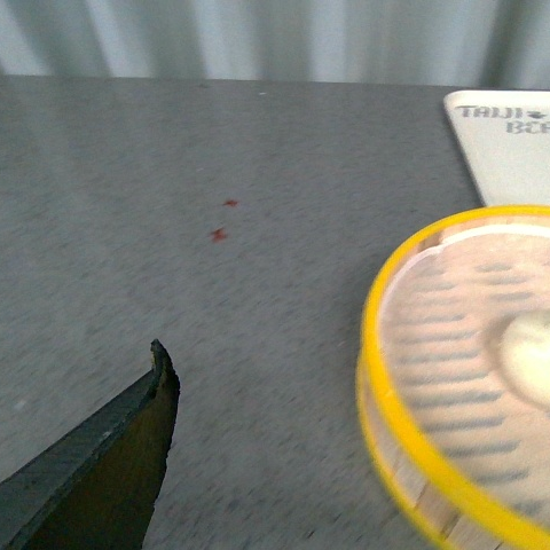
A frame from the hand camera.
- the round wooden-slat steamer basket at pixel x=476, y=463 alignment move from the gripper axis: right 2.5 inches, down 4.5 inches
